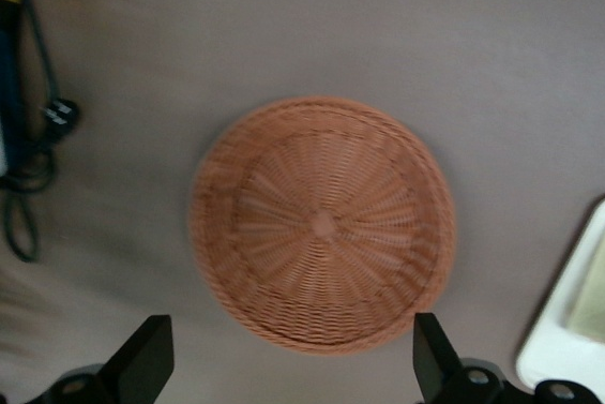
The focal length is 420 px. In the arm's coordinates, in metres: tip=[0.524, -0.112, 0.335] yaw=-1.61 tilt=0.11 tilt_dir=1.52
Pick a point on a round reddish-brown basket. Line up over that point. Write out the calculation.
Round reddish-brown basket: at (322, 210)
Going straight down, the gripper lands at: (364, 181)
Offset right in the picture ≈ -0.050 m
Offset up in the picture ≈ -0.036 m
Picture right, in the arm's axes = (cos(yaw), sin(yaw)) = (cos(-1.61), sin(-1.61)) = (-0.039, -0.999)
Picture up, in the arm's axes = (-sin(yaw), cos(yaw)) = (0.999, -0.039)
Move = offset right × picture right + offset up × picture up = -0.050 × (-0.039, -0.999) + (-0.036) × (0.999, -0.039) = (-0.034, 0.051) m
Goal = tip + move = (0.524, -0.112) + (-0.034, 0.051) = (0.490, -0.061) m
Length of the move = √((-0.034)² + 0.051²) = 0.061 m
Lined up to begin with (within 0.02 m)? 0.061 ≥ 0.02, so no
